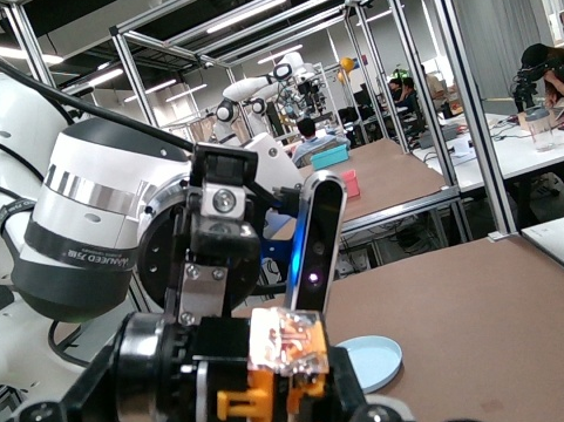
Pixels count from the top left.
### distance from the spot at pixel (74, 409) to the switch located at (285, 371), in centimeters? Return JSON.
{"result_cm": 5.7}

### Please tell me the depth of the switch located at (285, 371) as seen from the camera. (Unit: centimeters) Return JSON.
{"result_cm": 13.1}

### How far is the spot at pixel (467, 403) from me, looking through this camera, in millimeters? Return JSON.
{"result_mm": 753}

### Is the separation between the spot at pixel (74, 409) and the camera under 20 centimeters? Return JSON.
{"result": true}

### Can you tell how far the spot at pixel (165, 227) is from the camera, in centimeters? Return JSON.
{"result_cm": 28.6}

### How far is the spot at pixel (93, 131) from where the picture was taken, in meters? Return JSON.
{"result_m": 0.350}

